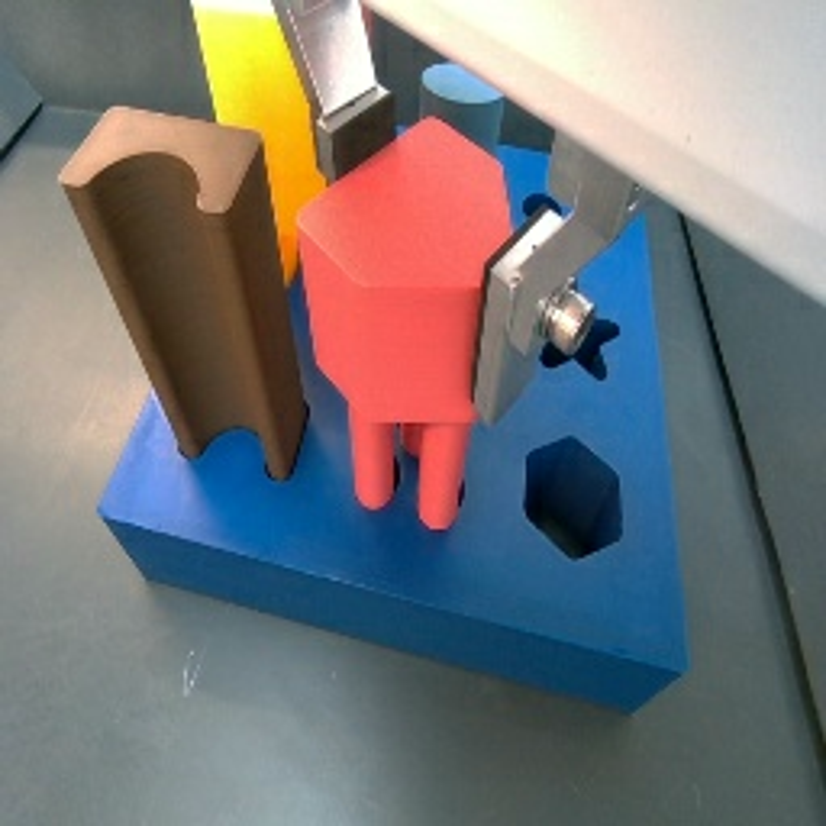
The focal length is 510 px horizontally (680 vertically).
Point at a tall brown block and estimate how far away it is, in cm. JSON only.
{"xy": [175, 214], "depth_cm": 15.0}
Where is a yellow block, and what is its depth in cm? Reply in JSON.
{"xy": [250, 72], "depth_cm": 18.9}
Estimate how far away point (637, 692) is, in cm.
20.0
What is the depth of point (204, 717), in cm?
21.3
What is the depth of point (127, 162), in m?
0.137
